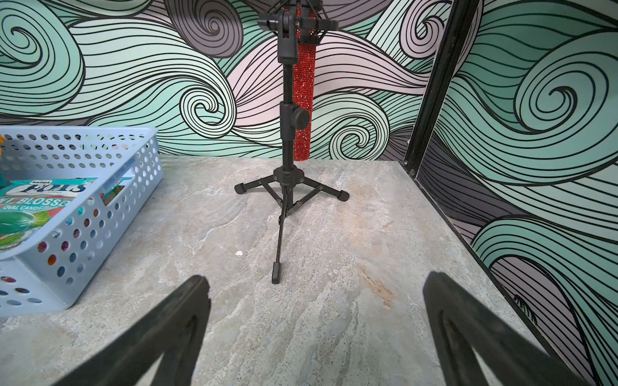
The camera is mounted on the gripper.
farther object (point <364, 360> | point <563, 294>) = point <563, 294>
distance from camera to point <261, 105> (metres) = 0.473
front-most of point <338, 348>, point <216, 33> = point <338, 348>
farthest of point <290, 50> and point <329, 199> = point <329, 199>
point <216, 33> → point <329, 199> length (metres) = 0.361
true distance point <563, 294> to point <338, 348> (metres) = 0.303
